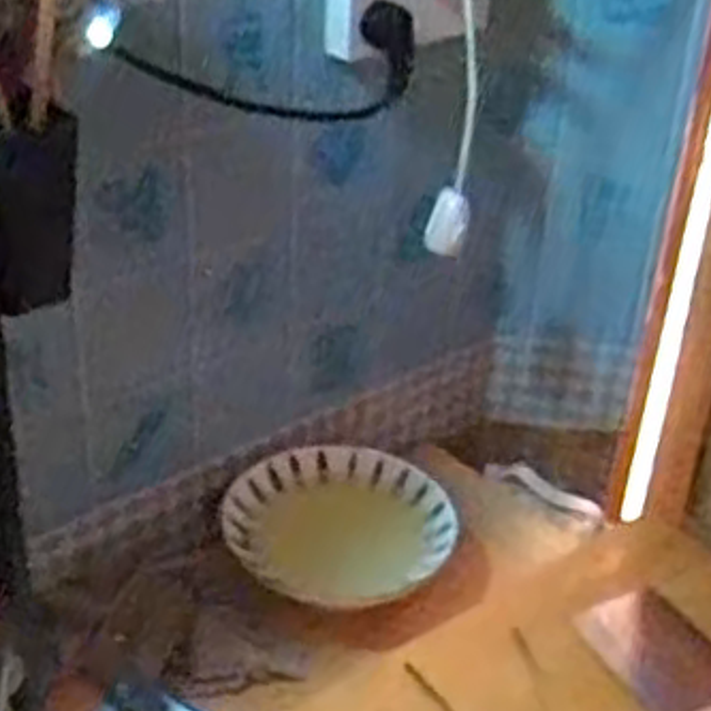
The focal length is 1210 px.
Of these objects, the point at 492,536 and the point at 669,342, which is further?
the point at 669,342

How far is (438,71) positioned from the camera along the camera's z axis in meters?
1.038

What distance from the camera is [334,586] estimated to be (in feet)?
3.366

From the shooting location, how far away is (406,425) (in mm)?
1269

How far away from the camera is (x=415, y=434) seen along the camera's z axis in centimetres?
128.8

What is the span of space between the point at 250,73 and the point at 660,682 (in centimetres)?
59.0

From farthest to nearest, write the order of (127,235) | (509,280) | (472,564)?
(509,280) → (472,564) → (127,235)

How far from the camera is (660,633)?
1.022m

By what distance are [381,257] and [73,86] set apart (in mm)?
391

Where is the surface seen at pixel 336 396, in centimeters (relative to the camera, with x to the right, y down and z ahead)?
(-1.9, 4.0, 120.5)

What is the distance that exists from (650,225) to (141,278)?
0.537 meters

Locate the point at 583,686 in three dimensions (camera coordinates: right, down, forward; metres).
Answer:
(0.179, 0.260, 0.963)

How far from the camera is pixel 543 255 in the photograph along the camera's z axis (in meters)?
1.248

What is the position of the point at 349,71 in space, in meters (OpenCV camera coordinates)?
(-0.005, -0.231, 0.988)

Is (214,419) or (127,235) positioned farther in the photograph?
(214,419)

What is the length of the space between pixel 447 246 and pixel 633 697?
0.396 m

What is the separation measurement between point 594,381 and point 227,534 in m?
0.481

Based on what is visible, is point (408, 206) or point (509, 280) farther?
point (509, 280)

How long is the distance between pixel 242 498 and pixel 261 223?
25.3 cm

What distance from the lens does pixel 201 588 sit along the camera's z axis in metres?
1.015

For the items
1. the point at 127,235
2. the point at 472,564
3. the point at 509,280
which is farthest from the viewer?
the point at 509,280

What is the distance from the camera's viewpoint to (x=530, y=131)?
46.09 inches

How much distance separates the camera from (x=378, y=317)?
1194mm
